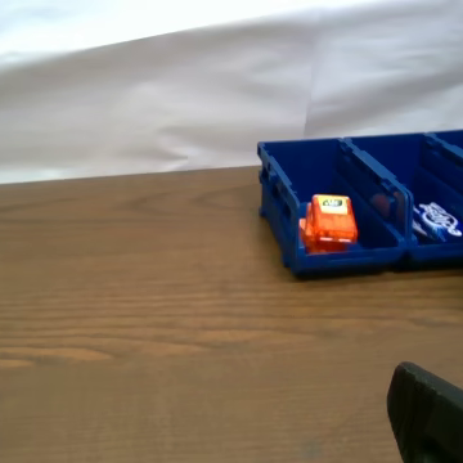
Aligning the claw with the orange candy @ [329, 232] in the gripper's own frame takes 12.2 cm to the right and 9.9 cm down.
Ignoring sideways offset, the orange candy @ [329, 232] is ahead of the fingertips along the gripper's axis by 28.6 cm.
